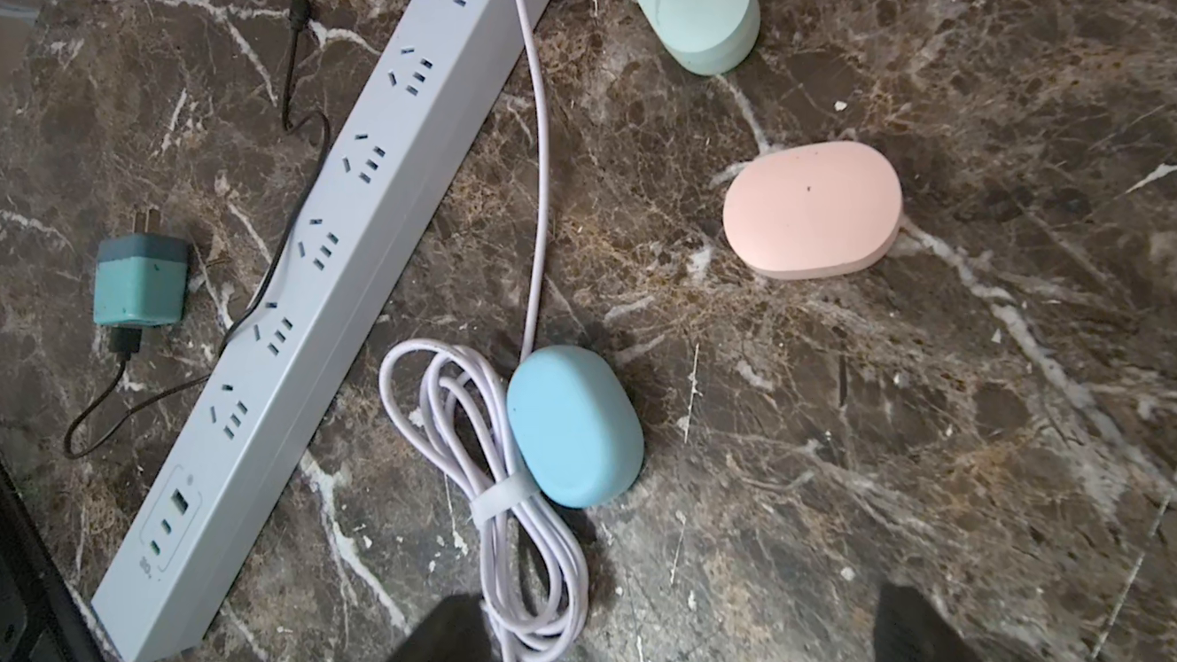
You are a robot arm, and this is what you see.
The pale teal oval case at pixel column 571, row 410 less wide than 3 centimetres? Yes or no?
No.

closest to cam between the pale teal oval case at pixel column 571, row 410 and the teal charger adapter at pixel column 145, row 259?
The pale teal oval case.

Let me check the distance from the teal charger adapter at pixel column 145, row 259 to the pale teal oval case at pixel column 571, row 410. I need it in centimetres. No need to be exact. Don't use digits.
Twenty-nine centimetres.

